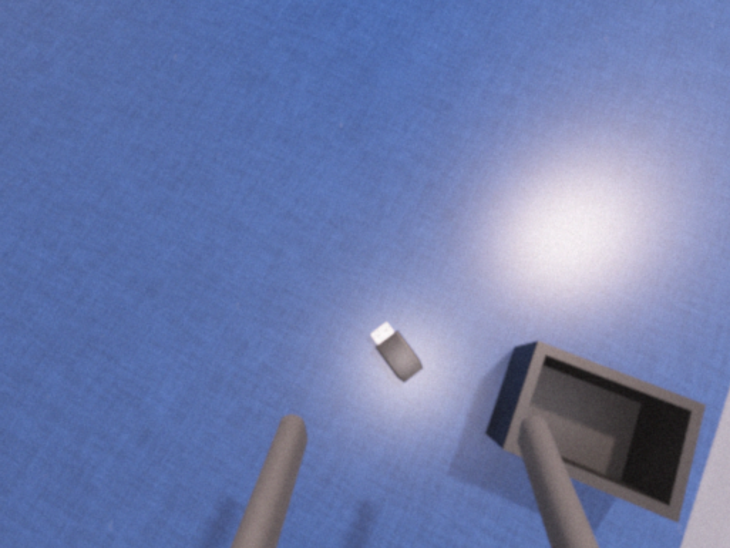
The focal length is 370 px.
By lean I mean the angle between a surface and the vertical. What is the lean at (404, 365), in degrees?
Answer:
~89 deg
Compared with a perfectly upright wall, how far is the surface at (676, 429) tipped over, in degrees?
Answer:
~0 deg
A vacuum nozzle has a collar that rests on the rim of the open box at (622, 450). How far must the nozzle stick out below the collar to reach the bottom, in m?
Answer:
~0.047 m
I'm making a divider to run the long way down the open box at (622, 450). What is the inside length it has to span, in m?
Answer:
~0.082 m
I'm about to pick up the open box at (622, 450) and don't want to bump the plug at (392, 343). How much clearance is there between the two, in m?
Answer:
~0.055 m
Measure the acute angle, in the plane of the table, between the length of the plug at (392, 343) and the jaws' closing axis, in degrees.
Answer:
~53 deg
